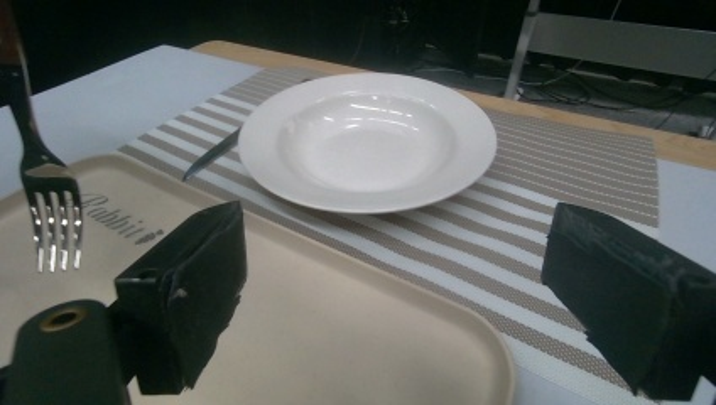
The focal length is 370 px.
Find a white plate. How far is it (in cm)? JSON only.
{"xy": [363, 142], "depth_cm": 34.4}
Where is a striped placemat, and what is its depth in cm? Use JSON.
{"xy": [461, 247], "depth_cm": 25.5}
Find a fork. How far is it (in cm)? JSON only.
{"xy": [46, 174], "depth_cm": 18.1}
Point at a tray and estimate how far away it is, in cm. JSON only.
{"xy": [338, 336], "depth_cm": 20.7}
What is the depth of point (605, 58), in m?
1.382
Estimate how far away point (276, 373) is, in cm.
19.3
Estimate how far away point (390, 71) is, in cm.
183.8
